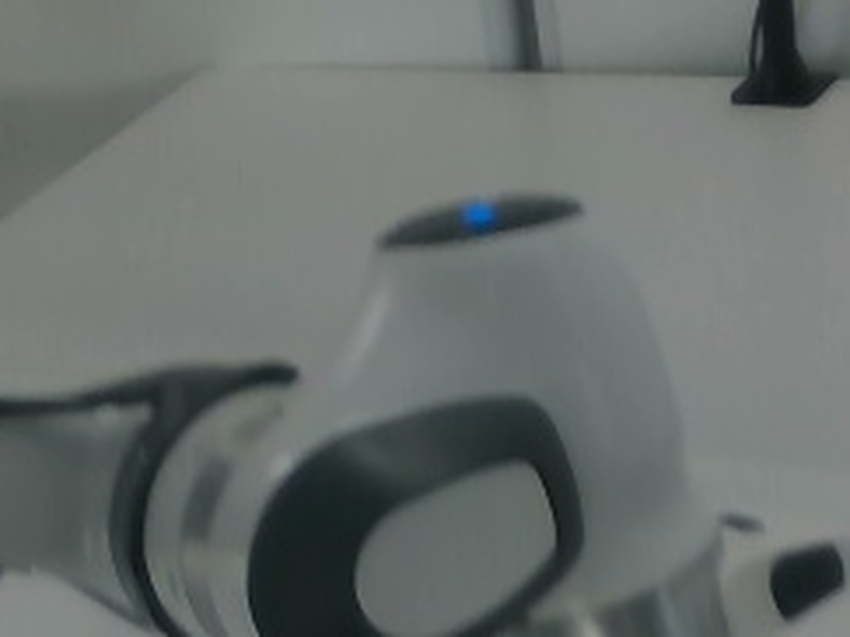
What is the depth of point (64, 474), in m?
0.701
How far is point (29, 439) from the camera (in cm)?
69.1
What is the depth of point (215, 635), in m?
0.658
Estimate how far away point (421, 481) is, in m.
0.619
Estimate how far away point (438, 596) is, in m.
0.629
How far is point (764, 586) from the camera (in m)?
0.715
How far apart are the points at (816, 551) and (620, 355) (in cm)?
11.5
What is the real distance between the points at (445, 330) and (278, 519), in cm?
8.0
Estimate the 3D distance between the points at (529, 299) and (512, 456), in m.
0.051
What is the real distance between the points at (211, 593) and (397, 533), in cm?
6.3
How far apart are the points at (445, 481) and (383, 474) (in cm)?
1.9
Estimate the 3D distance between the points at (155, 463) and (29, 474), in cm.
4.5
